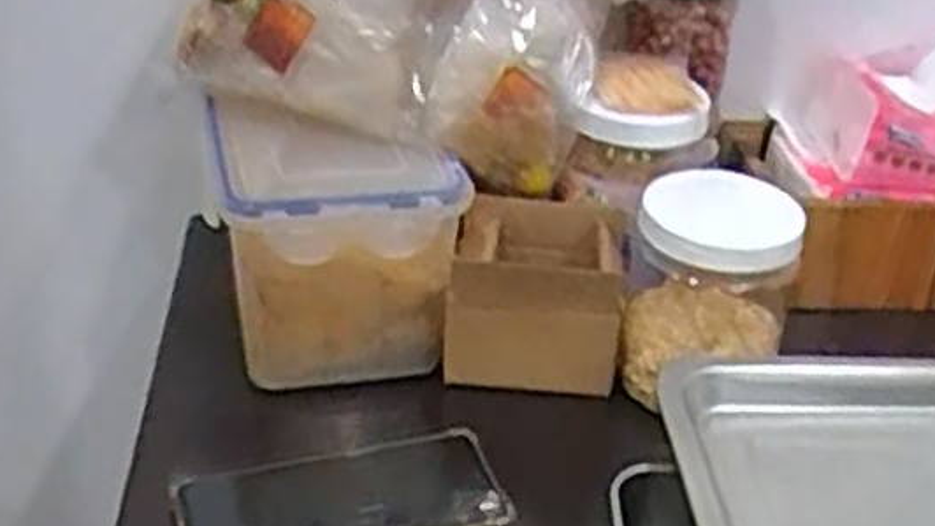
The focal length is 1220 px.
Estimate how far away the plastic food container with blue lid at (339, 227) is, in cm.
72.3
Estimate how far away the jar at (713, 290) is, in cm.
72.6
